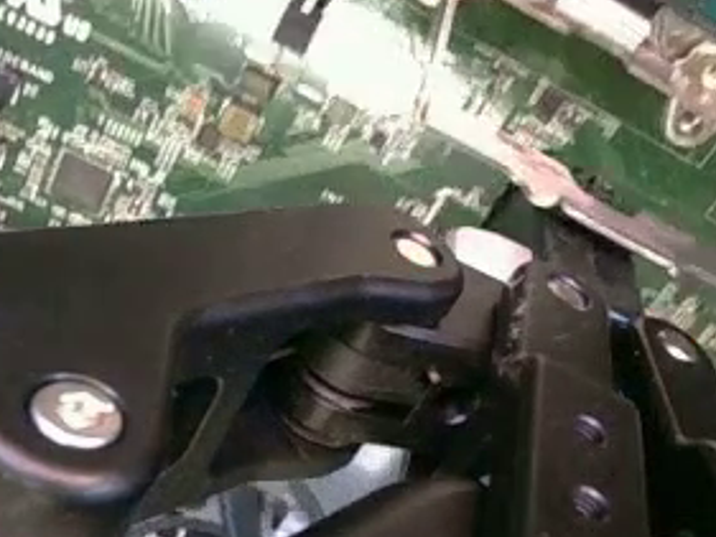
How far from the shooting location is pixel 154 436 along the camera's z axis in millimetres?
74

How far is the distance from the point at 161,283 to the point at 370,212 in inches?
1.50

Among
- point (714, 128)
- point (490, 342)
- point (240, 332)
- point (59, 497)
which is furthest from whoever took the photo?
point (714, 128)

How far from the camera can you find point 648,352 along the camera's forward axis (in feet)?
0.412

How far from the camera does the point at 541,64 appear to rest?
191 mm

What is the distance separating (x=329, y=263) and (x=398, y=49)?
0.097 metres

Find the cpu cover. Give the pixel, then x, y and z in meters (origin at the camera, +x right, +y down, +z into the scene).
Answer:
(689, 85), at (0.062, -0.035, 0.185)

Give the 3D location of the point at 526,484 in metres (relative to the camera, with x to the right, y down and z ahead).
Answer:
(0.013, 0.017, 0.080)

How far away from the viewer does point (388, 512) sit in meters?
0.081

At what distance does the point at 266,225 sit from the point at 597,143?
0.357 ft

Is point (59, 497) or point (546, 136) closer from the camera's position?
point (59, 497)

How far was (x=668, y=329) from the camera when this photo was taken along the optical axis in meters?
0.136

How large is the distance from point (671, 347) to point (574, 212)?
2.7 cm

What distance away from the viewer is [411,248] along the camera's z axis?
12.0 cm

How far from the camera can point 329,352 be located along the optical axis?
0.110 m

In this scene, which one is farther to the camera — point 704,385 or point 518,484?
point 704,385

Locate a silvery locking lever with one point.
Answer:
[656, 235]

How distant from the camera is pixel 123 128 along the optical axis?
210mm

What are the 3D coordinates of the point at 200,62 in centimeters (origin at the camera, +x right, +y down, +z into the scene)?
(-3.0, -4.0, 20.0)
